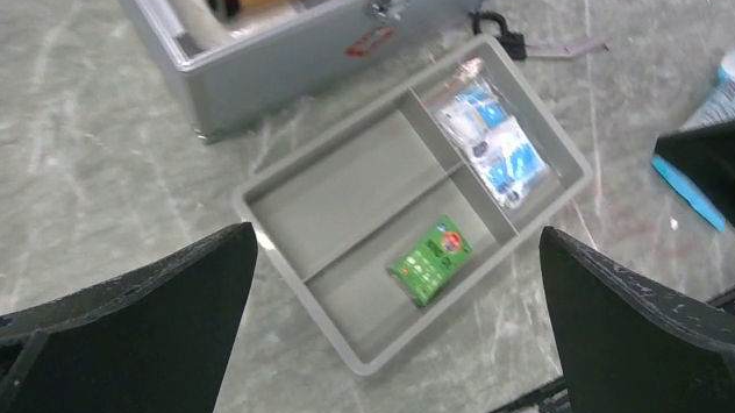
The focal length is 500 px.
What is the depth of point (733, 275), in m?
0.457
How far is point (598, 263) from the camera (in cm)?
11.0
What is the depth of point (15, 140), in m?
0.312
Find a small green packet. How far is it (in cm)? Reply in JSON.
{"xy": [426, 268], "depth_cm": 35.0}
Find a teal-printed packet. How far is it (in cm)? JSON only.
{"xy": [723, 97], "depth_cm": 47.9}
